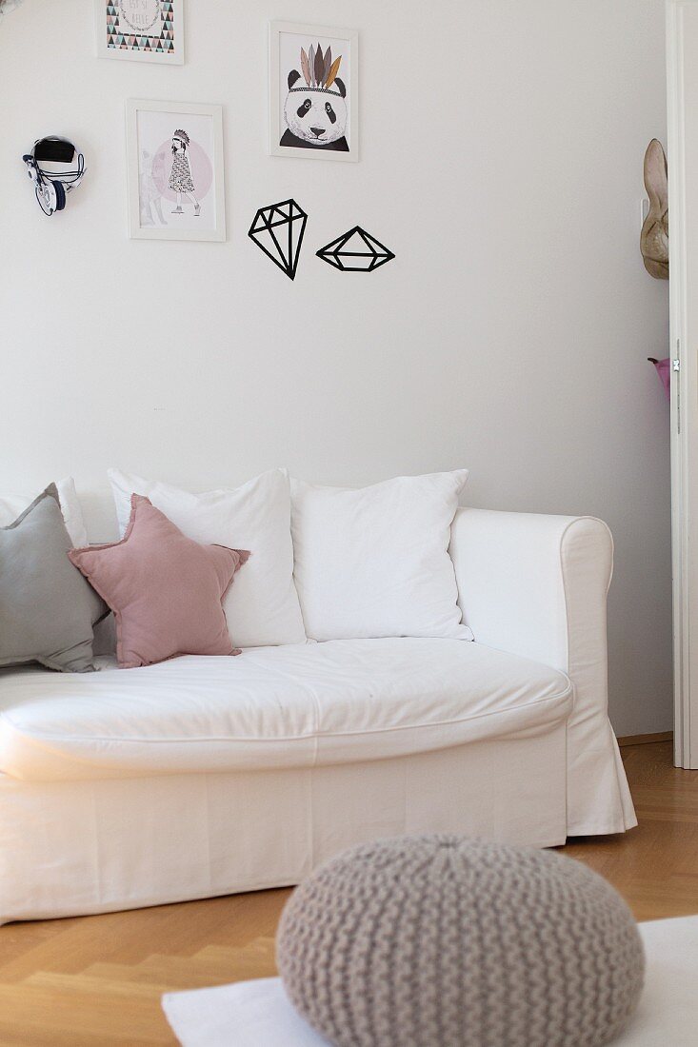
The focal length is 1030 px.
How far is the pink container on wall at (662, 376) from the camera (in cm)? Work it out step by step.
Edges: (647, 357), (669, 399)
Real size ≈ 15.9 cm
Size in pixels = √((669 - 647)² + (399 - 357)²) = 47 px
Distance = focal length × real size / size in pixels = 1030 × 15.9 / 47 = 348.4 cm
